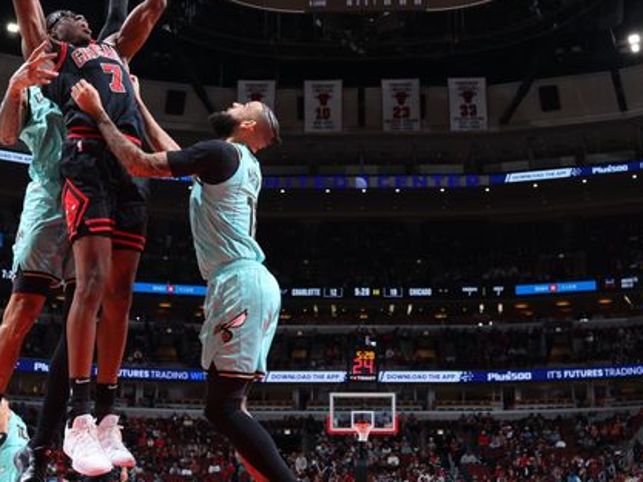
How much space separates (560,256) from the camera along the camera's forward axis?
3398 cm

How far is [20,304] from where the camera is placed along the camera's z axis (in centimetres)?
486

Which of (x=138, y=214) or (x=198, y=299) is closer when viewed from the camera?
(x=138, y=214)

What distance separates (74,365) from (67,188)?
2.85 ft

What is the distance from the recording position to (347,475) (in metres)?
29.3

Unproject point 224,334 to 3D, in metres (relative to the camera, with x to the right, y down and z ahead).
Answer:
(-0.47, 0.45, 4.65)

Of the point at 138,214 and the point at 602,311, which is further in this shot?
the point at 602,311

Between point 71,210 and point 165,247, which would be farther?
point 165,247

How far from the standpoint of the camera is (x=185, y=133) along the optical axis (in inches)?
1295

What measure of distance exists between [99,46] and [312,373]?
2790cm

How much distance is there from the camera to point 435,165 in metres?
34.9

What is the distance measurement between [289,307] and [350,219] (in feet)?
15.9

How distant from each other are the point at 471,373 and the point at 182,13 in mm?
16738

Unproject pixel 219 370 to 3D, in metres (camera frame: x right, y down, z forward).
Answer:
(-0.48, 0.61, 4.63)

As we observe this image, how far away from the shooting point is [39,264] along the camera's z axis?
4.93 metres

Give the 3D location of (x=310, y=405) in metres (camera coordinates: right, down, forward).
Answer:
(-0.38, 5.86, 34.61)

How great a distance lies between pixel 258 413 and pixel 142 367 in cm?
459

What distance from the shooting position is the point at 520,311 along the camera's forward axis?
3590 centimetres

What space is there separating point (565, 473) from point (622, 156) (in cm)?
1136

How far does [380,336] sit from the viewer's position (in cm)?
3624

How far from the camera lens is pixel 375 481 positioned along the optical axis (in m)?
30.1
